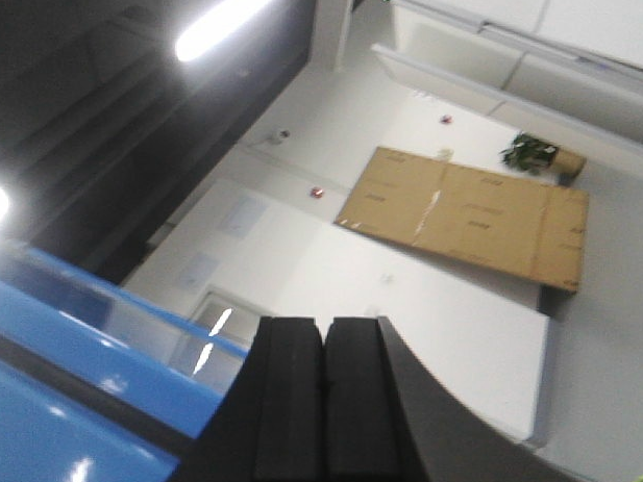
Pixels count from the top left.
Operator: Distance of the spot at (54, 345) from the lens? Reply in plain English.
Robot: I'd estimate 34.6 cm.
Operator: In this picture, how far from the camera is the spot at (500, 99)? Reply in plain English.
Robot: The depth is 240.4 cm.
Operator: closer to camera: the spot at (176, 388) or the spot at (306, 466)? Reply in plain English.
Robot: Should be the spot at (306, 466).
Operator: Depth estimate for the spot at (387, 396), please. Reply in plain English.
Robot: Its depth is about 9.5 cm.
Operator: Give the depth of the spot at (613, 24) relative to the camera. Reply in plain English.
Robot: 201.5 cm or so.
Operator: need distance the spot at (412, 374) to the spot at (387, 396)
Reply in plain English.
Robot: The distance is about 0.6 cm.
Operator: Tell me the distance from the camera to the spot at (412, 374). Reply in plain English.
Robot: The spot at (412, 374) sits about 9.7 cm away.
